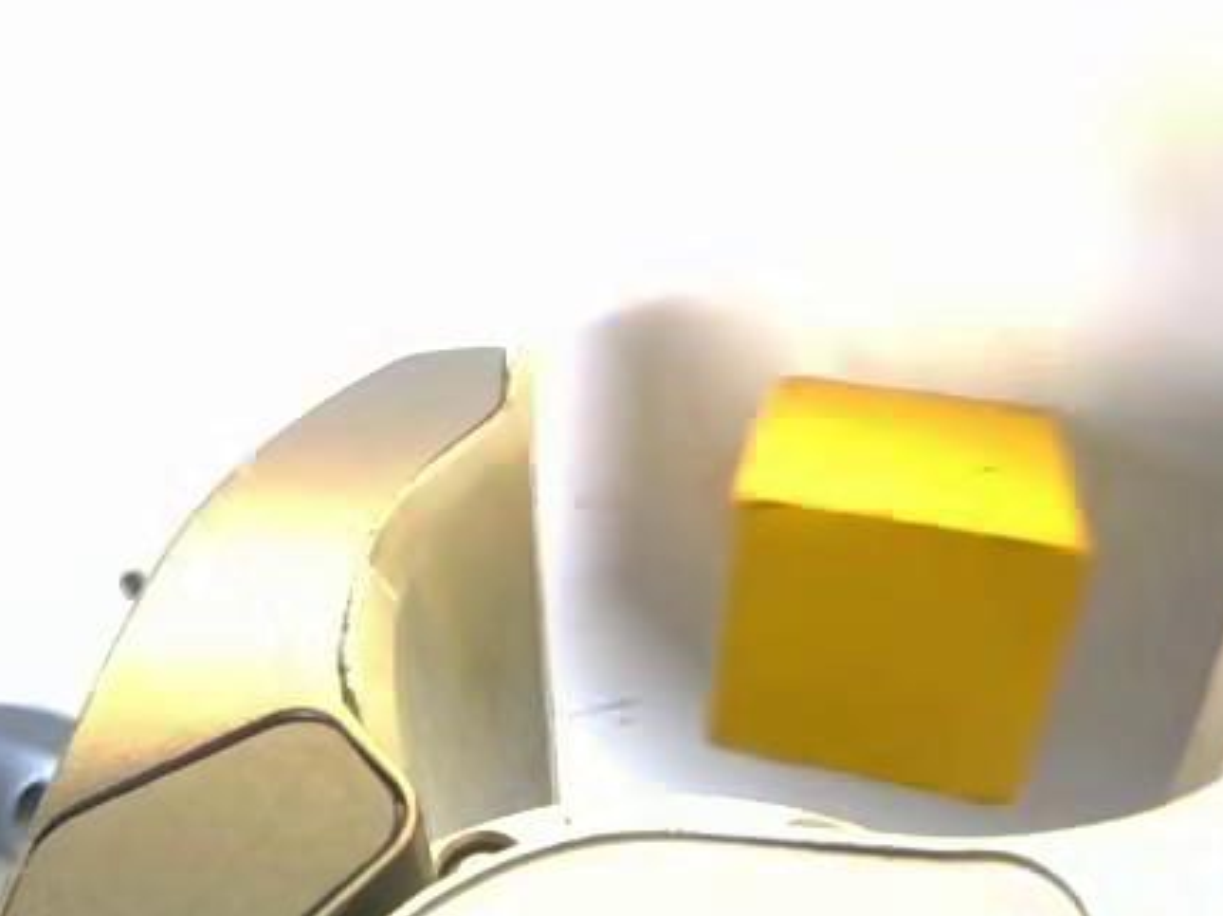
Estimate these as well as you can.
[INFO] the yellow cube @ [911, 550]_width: 4.0 cm
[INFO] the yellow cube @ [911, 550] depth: 13.2 cm
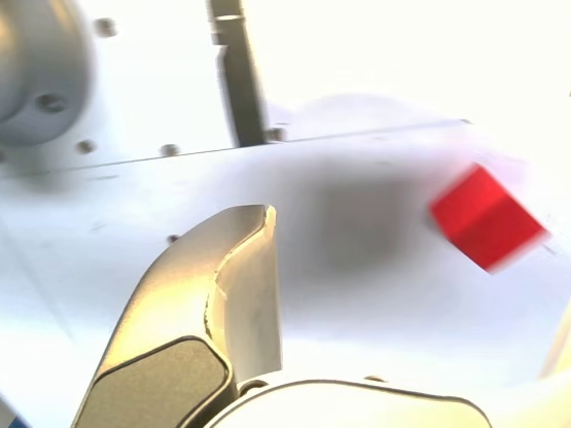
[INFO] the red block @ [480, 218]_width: 5.1 cm
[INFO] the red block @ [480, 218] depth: 22.3 cm
